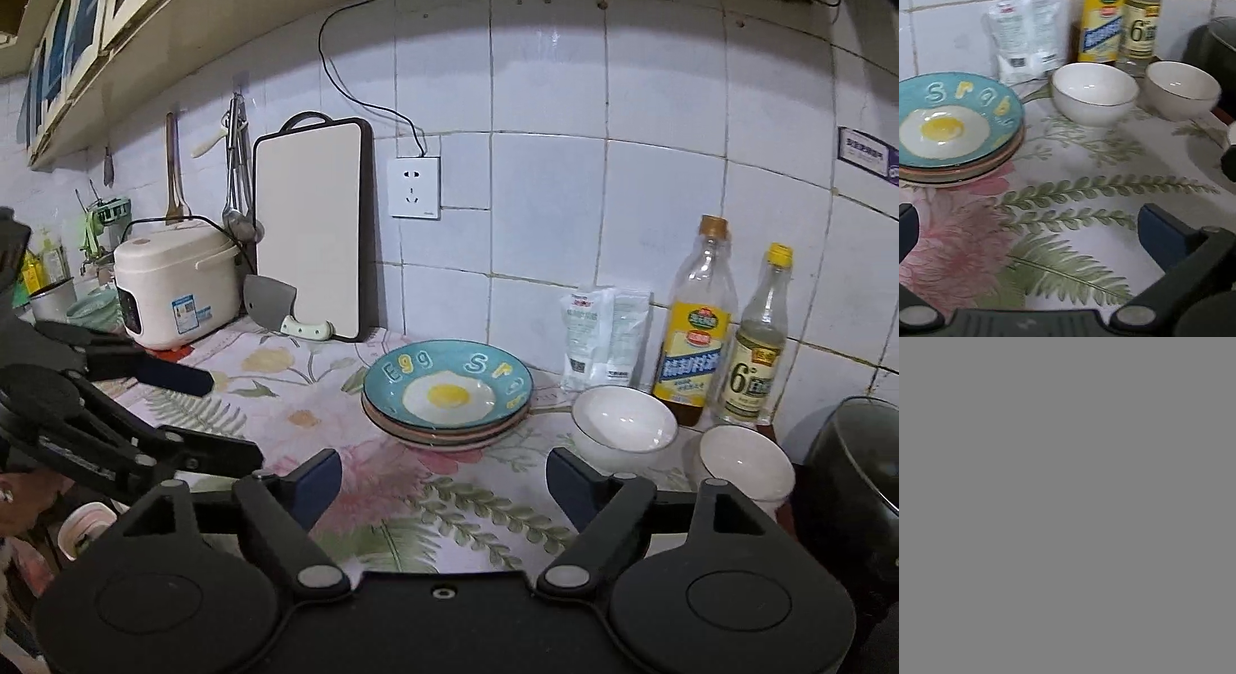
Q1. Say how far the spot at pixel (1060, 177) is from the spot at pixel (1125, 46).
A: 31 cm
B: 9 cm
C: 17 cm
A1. A

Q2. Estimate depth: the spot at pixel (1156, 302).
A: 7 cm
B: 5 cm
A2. A

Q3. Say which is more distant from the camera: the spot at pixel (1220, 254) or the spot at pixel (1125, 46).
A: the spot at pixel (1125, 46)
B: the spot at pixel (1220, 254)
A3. A

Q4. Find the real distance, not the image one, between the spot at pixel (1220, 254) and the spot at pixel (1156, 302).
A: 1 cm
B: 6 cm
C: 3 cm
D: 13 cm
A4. C

